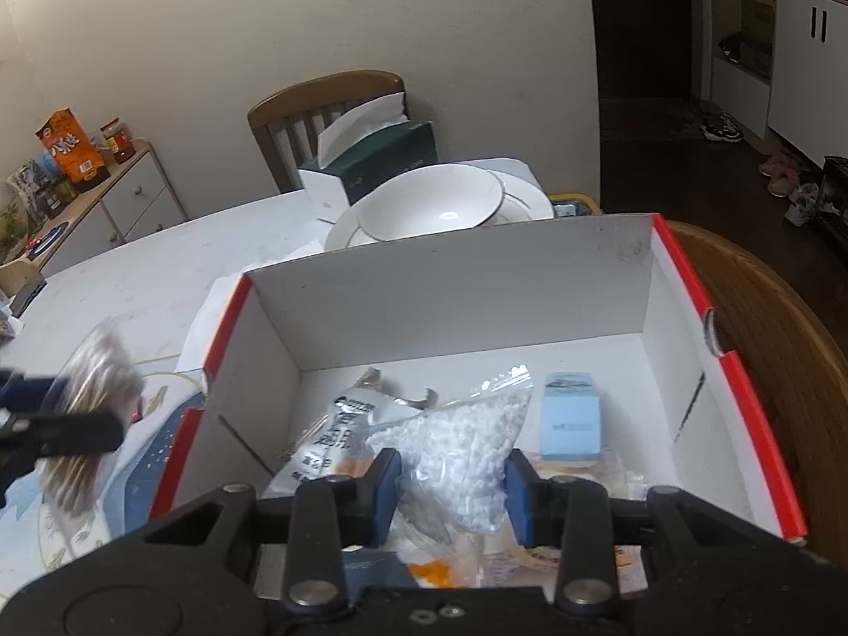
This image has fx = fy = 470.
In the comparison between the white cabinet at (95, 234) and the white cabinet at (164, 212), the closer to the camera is the white cabinet at (95, 234).
